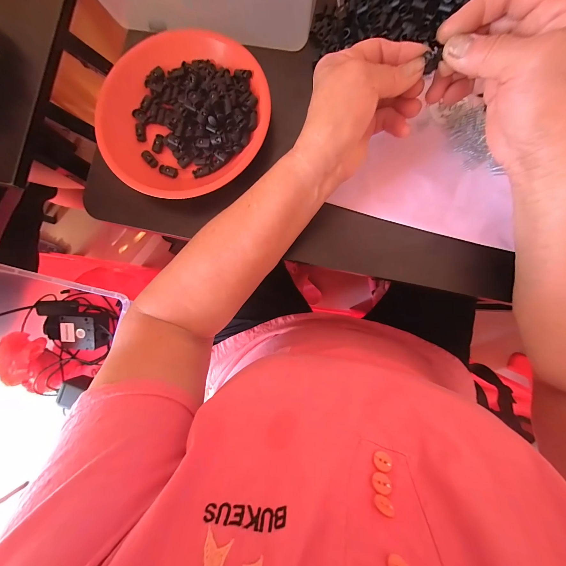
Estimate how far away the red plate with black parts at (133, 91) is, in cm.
28.8
